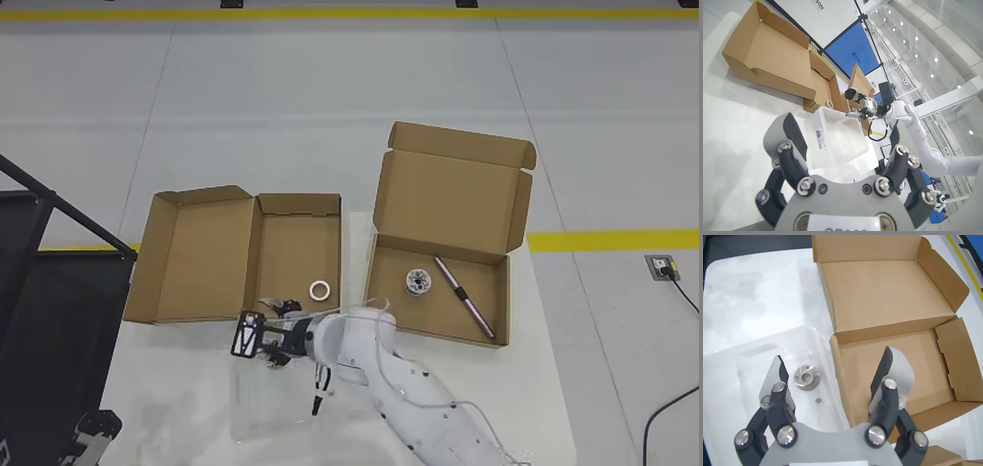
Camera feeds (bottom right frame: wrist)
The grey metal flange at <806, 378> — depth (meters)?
0.264 meters
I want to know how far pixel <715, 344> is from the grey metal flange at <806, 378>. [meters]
0.224 meters
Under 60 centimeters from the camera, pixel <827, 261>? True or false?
True
